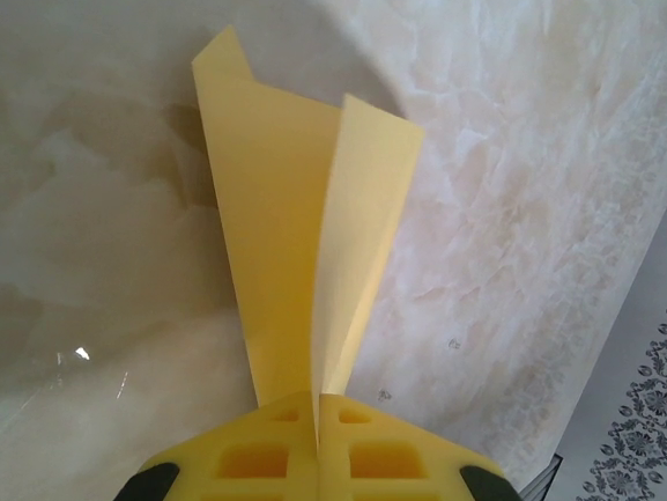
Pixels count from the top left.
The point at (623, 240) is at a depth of 432 mm.
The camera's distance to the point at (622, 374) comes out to 599 mm.
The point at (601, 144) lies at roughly 284 mm from the camera.
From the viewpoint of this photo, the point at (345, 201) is 112 mm away.
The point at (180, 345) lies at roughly 109 mm from the camera.
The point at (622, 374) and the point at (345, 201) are 637 mm apart.
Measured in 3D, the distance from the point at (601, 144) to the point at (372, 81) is 223 mm.
